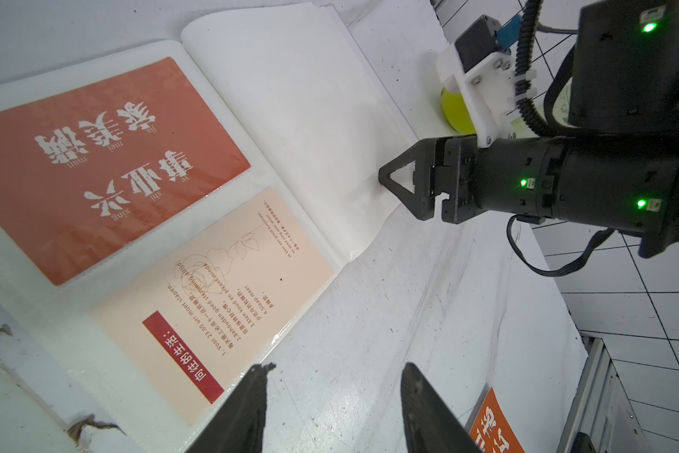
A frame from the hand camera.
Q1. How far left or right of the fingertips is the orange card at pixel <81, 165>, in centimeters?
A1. left 16.1

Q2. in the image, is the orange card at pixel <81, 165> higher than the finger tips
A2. yes

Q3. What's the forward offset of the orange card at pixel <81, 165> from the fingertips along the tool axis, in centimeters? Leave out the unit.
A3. 10.6

